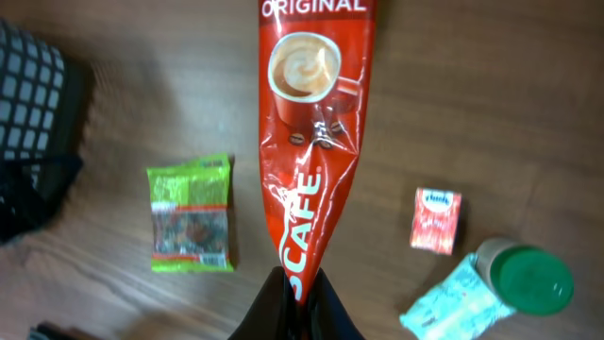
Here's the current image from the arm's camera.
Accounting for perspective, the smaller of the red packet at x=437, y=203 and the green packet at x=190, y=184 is the red packet.
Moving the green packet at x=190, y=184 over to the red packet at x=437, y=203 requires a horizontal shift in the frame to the right.
